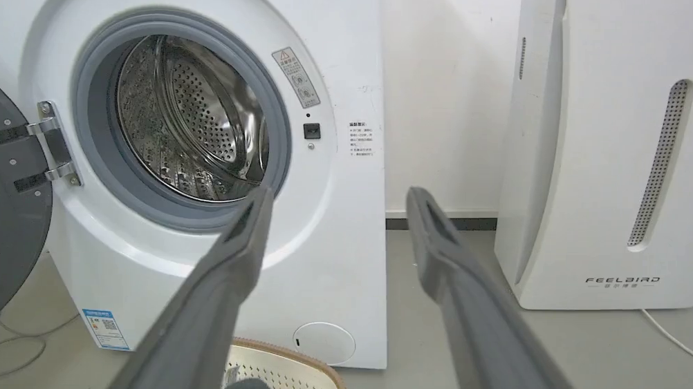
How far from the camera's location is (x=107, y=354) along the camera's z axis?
732mm

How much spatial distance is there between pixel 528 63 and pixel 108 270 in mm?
862

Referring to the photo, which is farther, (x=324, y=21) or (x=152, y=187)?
(x=152, y=187)

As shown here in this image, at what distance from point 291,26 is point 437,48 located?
56.9 centimetres

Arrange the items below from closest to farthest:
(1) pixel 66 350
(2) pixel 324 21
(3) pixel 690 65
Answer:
(2) pixel 324 21 < (3) pixel 690 65 < (1) pixel 66 350

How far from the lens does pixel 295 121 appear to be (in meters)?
0.46

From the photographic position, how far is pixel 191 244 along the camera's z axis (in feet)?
1.87

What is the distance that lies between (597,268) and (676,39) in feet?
1.39

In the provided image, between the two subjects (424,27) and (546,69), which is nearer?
(546,69)

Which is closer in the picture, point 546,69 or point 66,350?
point 546,69

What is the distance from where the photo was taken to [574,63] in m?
0.51

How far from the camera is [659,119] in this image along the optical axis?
1.758ft

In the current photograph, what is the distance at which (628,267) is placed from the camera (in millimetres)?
673

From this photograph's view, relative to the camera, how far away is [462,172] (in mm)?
985

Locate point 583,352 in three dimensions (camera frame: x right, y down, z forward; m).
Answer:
(0.456, 0.304, 0.671)

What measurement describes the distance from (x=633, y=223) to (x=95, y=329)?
3.473 feet

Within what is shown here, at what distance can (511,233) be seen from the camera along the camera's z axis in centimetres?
79.8

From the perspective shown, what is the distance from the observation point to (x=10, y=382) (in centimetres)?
67.4

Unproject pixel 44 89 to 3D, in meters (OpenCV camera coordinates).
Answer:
(-0.451, -0.157, 0.473)

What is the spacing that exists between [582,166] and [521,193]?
0.480 feet

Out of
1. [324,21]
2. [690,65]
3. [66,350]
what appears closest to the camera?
[324,21]

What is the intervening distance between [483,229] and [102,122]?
3.267 feet

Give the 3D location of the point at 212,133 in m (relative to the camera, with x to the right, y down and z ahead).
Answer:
(-0.355, -0.165, 0.886)
